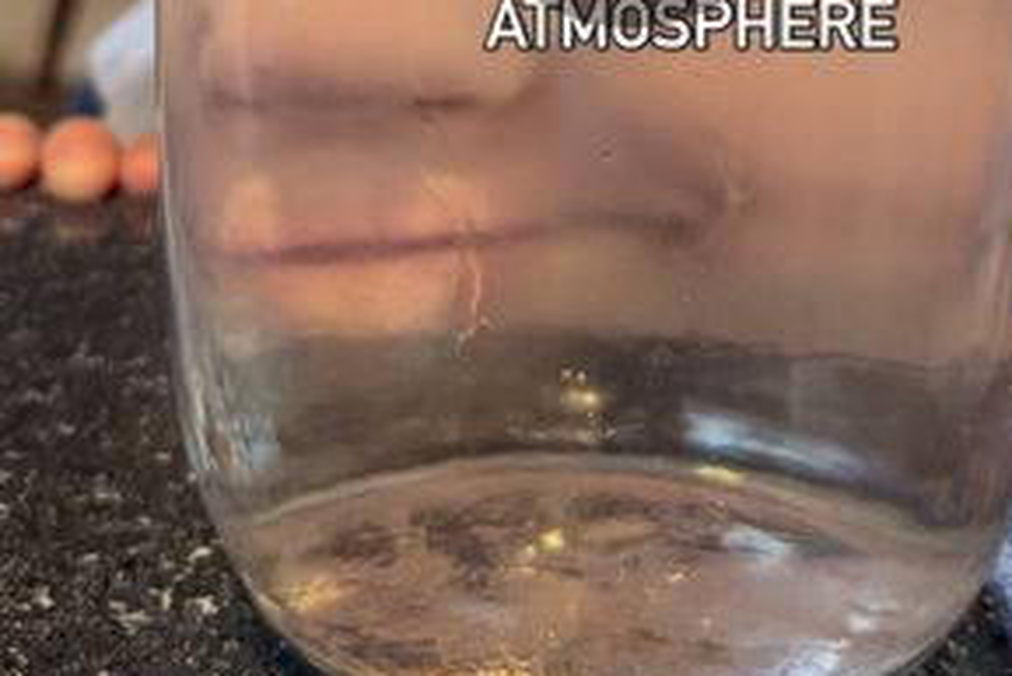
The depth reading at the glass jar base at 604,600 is 34.8 cm.
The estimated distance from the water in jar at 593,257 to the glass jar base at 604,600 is 5.1 cm.
